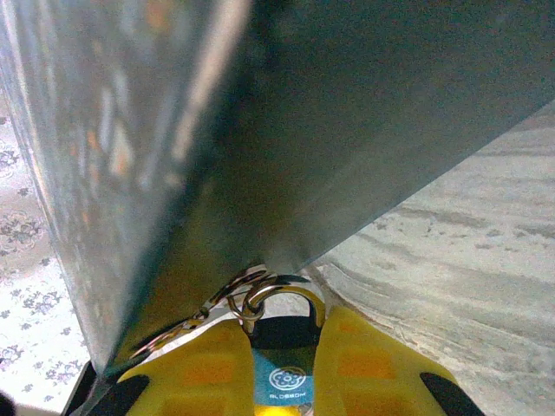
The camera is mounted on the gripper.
Would you say the key at x=283, y=377 or the spot at x=317, y=257 is farther from the camera? Answer in a sentence.
Answer:
The spot at x=317, y=257 is deeper.
Camera distance of the spot at x=357, y=349? Tell me briefly.
Answer:
Approximately 2.9 inches.
At what distance from the camera does the spot at x=292, y=321 appear? Tell me briefly.
Answer:
Maybe 3.7 inches.
How far does the spot at x=20, y=372 lie from the point of view of this shot? Tell me briefly.
Answer:
Close to 19.7 inches.
